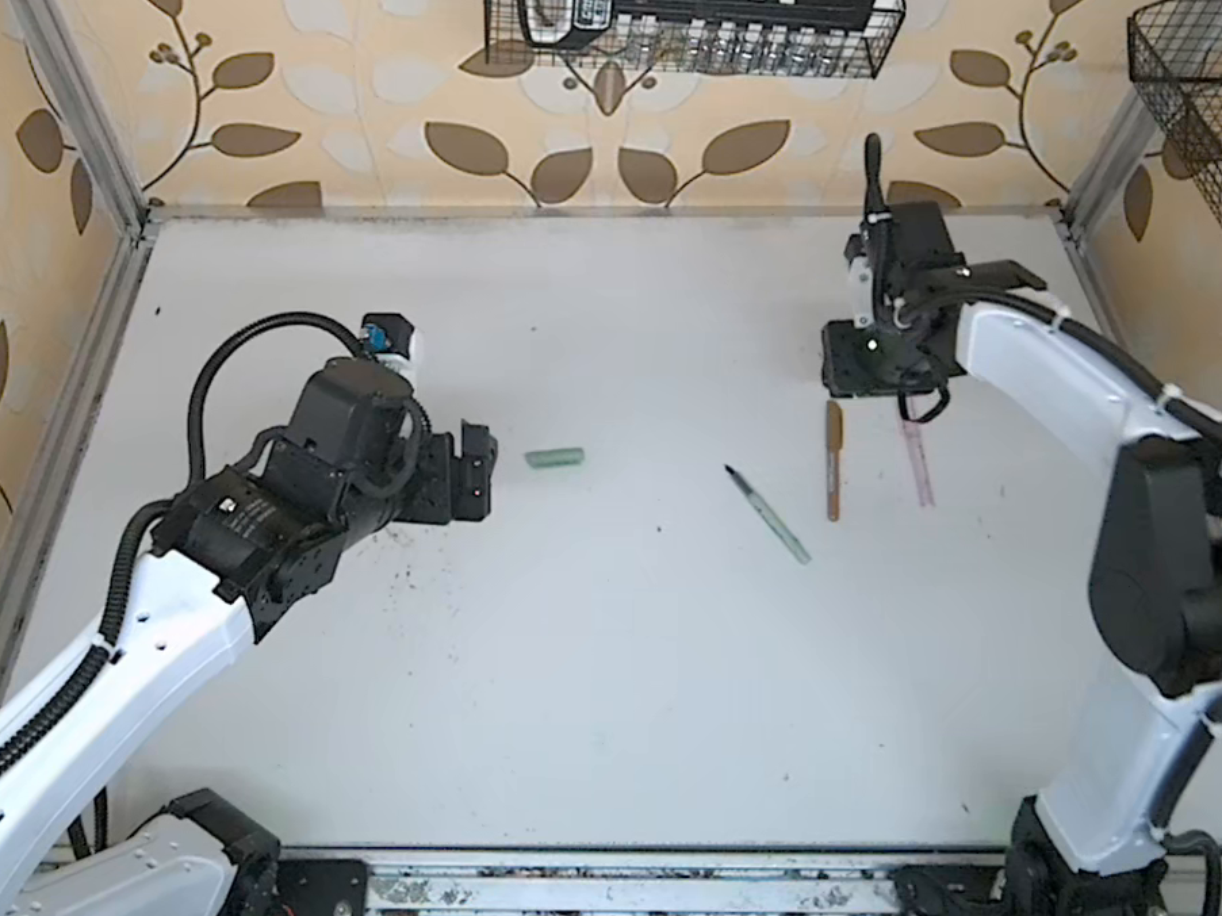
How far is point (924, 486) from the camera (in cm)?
98.5
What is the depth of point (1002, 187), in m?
1.230
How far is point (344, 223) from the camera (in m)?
1.222
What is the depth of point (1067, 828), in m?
0.643
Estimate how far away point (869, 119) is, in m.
1.146
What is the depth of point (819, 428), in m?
1.027
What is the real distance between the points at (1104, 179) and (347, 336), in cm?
95.4
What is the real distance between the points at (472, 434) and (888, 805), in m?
0.465
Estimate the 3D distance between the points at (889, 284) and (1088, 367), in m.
0.202
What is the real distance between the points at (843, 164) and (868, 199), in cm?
40.8
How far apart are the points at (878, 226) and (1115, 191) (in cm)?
59.5
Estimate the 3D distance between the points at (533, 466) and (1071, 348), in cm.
53.1
